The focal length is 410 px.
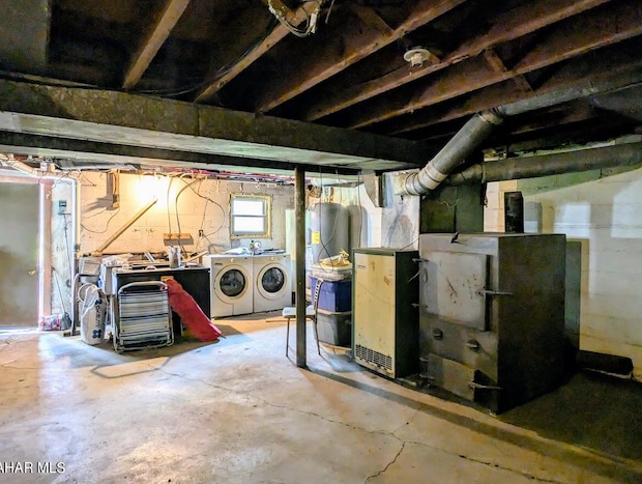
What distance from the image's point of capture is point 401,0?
164 cm

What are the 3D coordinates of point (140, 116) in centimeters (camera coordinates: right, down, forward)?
(-104, -72, 234)

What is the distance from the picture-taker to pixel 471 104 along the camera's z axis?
9.05 ft

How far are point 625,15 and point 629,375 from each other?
3.08m

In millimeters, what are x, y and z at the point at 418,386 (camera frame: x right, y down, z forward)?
(808, 1187, 3362)

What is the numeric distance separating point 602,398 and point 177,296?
13.9 feet

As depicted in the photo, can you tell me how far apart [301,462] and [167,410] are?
119 centimetres

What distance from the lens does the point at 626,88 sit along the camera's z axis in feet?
7.22

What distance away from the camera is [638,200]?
3375 millimetres

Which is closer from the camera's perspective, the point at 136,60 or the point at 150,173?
the point at 136,60

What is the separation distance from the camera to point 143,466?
2.29 m

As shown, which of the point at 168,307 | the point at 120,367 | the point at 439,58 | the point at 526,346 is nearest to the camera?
the point at 439,58

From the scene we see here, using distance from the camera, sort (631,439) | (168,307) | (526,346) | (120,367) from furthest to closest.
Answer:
(168,307)
(120,367)
(526,346)
(631,439)

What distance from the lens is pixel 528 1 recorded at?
1654 mm

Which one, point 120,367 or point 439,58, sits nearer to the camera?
point 439,58

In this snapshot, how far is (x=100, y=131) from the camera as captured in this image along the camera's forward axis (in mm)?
2456

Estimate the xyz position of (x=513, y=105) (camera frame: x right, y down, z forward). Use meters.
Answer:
(1.21, -0.86, 2.55)

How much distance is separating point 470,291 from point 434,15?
1996 millimetres

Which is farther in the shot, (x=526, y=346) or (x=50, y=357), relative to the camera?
(x=50, y=357)

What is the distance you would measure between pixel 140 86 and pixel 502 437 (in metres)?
3.07

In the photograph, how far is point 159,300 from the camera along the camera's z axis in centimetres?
460

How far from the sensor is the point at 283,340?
4.75m

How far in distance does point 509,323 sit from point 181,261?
4274mm
